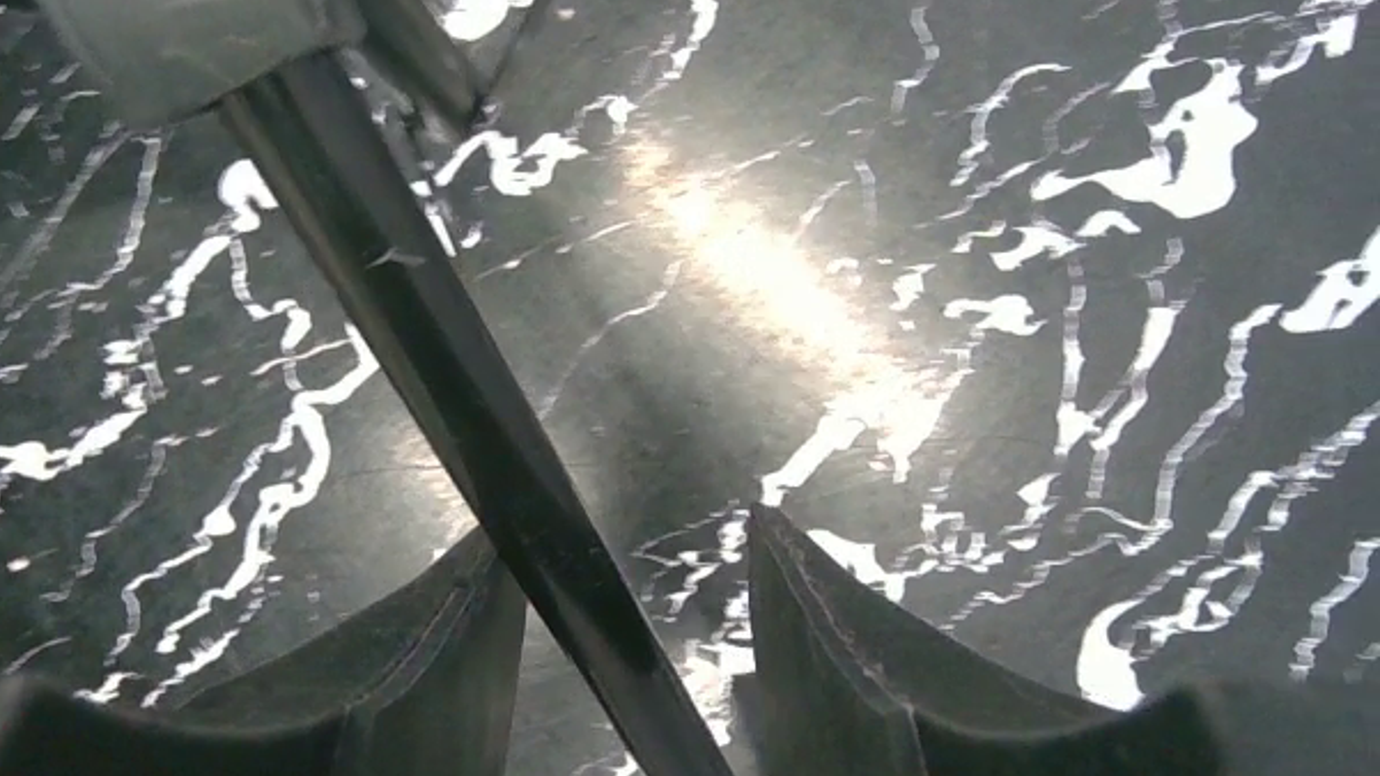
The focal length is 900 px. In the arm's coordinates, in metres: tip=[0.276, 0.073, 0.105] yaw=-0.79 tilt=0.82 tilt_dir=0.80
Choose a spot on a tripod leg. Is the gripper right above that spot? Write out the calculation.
Tripod leg: at (301, 118)
Where the gripper would land: (648, 467)
Gap right in the image ≈ -0.031 m
Gap up in the image ≈ 0.050 m
Image right, in the arm's axes = (cos(yaw), sin(yaw)) = (cos(-0.79), sin(-0.79)) = (0.704, -0.710)
Image up, in the arm's axes = (-sin(yaw), cos(yaw)) = (0.710, 0.704)
Move = gap right × image right + gap up × image up = -0.031 × (0.704, -0.710) + 0.050 × (0.710, 0.704) = (0.014, 0.057) m
New position = tip + move = (0.276, 0.073) + (0.014, 0.057) = (0.290, 0.130) m
Length of the move = √(0.014² + 0.057²) = 0.059 m
Lined up (within 0.02 m)? 0.059 ≥ 0.02, so no
